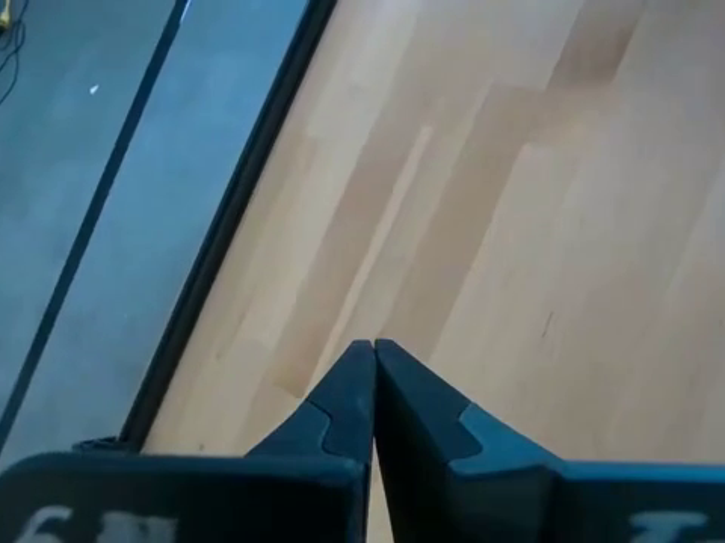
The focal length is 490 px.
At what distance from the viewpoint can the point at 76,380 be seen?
163.5 cm

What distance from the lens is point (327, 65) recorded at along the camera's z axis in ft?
1.695

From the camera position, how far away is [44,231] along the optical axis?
183.3cm

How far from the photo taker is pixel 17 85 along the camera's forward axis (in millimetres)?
2056

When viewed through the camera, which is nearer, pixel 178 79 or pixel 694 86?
pixel 694 86

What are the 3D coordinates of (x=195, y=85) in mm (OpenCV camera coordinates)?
(-600, -668, 1708)

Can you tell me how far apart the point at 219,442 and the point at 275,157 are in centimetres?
29.9

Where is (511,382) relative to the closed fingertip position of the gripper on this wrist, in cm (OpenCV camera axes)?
(11.8, 7.0, 29.3)

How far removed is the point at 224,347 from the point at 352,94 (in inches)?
11.46

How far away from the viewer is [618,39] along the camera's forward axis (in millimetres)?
427

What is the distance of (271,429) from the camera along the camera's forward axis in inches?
18.17

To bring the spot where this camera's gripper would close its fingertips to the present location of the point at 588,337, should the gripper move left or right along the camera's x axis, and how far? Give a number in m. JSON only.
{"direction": "right", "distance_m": 0.172}

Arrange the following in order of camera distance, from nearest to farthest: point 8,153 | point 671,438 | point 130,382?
point 671,438 → point 130,382 → point 8,153

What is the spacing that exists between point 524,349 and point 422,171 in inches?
7.18

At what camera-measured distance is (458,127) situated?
458 millimetres

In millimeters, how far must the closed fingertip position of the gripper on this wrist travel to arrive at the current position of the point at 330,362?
352

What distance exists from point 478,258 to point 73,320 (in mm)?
1720

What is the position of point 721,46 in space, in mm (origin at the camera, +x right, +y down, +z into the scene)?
(277, -176, 401)

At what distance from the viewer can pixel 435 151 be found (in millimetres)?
460

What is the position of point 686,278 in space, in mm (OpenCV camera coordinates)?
(239, 5, 379)

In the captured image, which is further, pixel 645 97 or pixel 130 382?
pixel 130 382

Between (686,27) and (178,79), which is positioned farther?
(178,79)

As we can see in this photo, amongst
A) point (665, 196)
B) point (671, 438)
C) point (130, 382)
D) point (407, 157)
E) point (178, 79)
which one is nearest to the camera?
point (671, 438)

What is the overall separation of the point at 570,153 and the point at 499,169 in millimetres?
57

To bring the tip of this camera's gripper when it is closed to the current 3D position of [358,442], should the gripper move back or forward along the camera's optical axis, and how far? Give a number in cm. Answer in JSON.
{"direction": "back", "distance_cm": 4.8}

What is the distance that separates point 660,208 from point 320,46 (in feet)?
1.184

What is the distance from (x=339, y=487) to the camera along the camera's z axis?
1.36 inches
